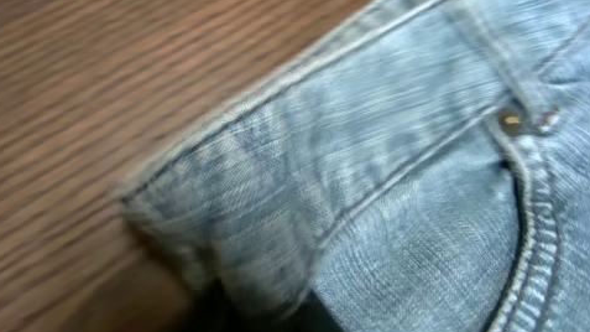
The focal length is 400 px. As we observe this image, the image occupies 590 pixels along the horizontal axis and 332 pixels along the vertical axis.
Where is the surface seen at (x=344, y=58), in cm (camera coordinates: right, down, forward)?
(1.6, -3.6, 13.5)

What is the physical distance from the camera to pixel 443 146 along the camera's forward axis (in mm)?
134

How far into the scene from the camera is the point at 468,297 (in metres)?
0.123

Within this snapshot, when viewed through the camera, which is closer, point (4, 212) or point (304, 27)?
point (4, 212)

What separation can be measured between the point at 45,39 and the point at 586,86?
0.185 metres

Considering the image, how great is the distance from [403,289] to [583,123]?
0.088 metres

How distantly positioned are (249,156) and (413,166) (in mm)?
52

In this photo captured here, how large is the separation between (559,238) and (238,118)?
0.108 m

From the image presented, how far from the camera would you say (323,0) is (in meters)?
0.141

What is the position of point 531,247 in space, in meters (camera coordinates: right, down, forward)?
(0.073, 0.025, 0.131)

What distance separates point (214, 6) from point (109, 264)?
88 mm

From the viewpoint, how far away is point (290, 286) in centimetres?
11.2

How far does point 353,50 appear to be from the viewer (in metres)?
0.137

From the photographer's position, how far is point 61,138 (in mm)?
111

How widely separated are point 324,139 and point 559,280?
84 millimetres

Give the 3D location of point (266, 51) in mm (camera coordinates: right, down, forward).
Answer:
(-10, -38, 132)

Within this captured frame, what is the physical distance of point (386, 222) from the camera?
12.3cm

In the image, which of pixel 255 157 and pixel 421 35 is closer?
pixel 255 157

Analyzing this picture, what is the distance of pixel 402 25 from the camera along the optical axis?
5.64 inches

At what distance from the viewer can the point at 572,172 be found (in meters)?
0.139
